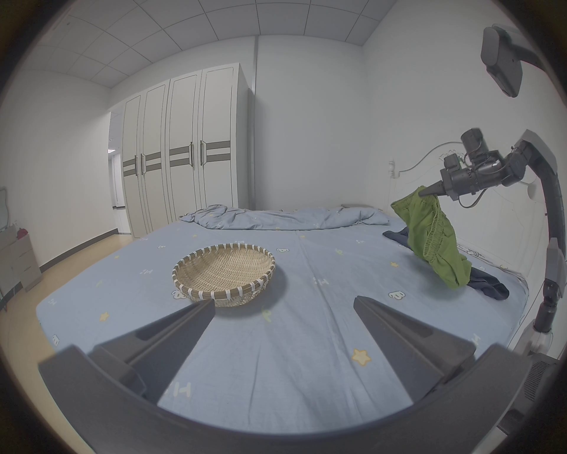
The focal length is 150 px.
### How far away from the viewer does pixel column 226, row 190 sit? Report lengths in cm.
137.7 centimetres.

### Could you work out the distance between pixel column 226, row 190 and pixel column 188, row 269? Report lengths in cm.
111.9 centimetres.

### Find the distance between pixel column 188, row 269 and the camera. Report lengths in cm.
39.7 centimetres.

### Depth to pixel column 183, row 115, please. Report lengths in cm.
112.4 centimetres.

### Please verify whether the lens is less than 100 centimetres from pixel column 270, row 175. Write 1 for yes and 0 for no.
0

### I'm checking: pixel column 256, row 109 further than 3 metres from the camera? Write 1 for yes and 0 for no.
0

